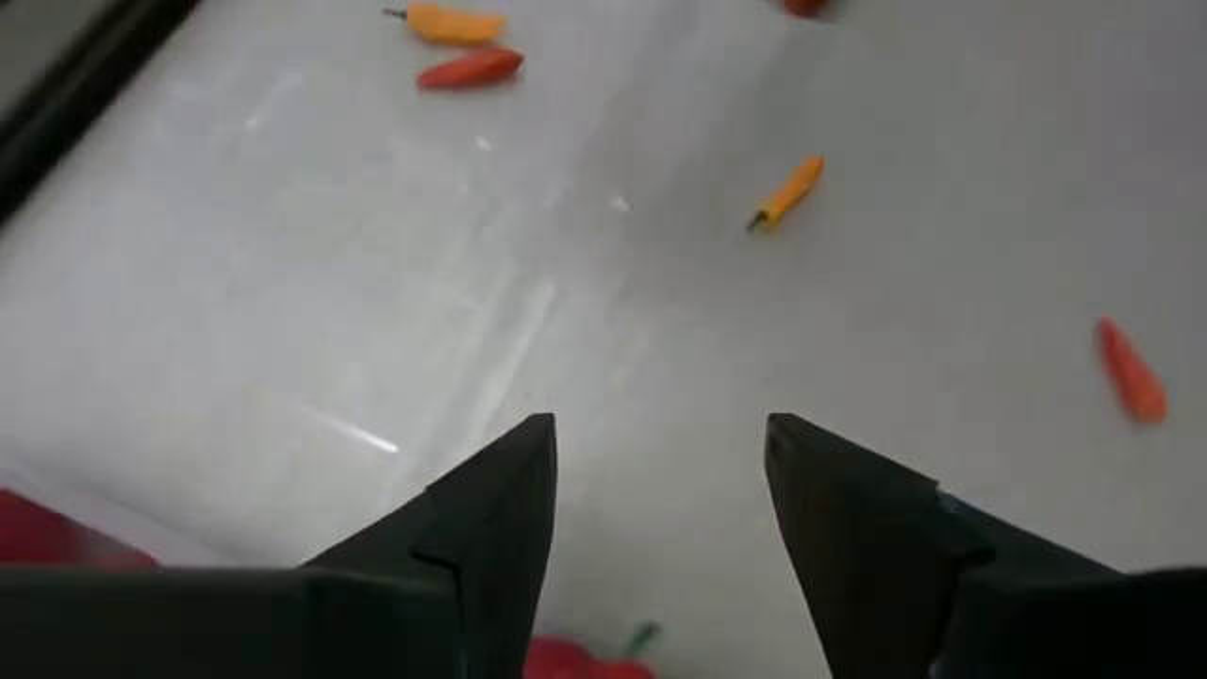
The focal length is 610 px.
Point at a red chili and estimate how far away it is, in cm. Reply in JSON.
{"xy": [487, 65], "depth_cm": 33.7}
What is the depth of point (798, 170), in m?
0.346
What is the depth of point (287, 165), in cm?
31.5
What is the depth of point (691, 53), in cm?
36.7
